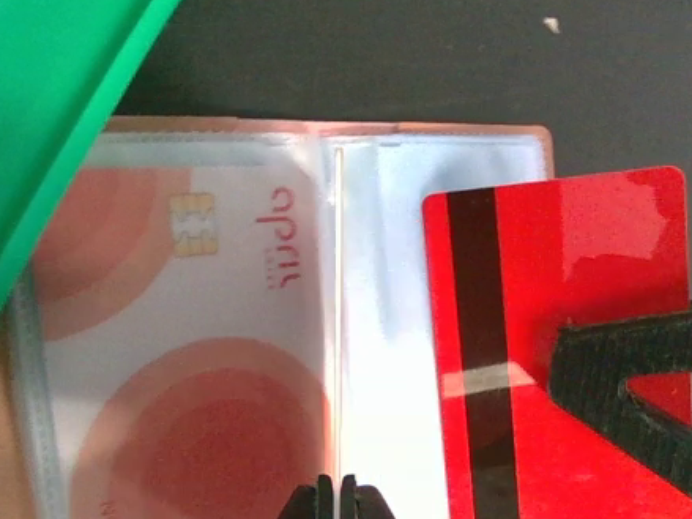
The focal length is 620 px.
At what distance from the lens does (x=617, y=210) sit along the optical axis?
4.99 inches

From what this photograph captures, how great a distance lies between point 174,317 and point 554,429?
8.5 cm

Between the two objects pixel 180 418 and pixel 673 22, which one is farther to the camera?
pixel 673 22

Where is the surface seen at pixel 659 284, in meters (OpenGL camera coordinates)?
(0.063, -0.005, -0.125)

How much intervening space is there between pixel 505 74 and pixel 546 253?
6.9 cm

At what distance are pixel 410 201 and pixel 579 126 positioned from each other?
8.5 cm

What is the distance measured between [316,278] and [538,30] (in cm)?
11.3

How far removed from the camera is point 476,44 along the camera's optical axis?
17.3 cm

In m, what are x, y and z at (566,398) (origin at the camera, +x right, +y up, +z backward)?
(0.047, -0.030, -0.130)

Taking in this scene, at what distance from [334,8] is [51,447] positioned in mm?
110

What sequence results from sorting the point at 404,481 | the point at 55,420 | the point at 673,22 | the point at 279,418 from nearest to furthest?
1. the point at 55,420
2. the point at 279,418
3. the point at 404,481
4. the point at 673,22

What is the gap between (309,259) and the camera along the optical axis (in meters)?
0.125

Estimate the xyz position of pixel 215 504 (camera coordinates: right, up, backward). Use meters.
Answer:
(-0.024, -0.045, -0.111)

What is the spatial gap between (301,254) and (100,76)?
0.050 metres

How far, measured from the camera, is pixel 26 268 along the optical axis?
0.308ft

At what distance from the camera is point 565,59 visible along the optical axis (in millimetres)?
195

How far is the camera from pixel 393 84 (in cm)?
15.5

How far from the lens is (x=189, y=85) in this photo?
125 mm

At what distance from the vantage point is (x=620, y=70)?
0.696 feet

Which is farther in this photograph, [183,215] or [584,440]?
[584,440]

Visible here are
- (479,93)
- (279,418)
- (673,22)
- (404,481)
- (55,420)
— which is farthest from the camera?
(673,22)

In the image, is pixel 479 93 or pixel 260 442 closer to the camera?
pixel 260 442

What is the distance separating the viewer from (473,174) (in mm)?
158
